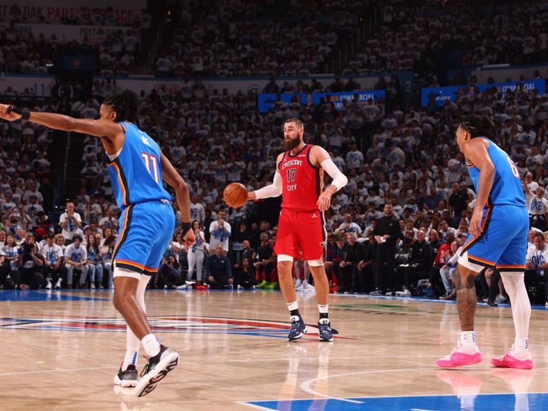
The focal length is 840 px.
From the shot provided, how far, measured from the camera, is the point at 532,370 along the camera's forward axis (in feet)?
22.7

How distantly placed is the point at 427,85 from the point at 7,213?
14242 mm

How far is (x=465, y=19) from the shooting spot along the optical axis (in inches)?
1198

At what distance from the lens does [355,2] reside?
1343 inches

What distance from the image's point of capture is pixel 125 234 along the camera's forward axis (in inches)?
229

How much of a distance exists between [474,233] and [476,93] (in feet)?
64.4

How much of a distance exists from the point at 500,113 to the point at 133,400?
2074cm

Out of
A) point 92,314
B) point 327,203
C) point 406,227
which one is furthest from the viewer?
point 406,227

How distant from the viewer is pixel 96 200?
2438cm

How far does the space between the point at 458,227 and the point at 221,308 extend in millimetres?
7466

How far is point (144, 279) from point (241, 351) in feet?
6.75

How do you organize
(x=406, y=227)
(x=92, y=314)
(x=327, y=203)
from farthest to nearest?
(x=406, y=227), (x=92, y=314), (x=327, y=203)

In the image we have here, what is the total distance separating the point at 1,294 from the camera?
57.6 feet

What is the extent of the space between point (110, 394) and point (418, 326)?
6132mm

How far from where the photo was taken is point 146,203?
5917 millimetres

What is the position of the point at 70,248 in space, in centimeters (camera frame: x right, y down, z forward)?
(-493, 105, 2033)

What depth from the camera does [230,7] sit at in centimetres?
3508

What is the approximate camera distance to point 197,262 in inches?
854

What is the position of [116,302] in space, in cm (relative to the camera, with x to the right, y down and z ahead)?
(-106, 65, 564)

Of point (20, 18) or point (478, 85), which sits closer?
point (478, 85)

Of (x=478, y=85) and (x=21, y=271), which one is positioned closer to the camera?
(x=21, y=271)

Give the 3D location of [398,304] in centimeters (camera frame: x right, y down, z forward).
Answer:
(234, 185, 1570)
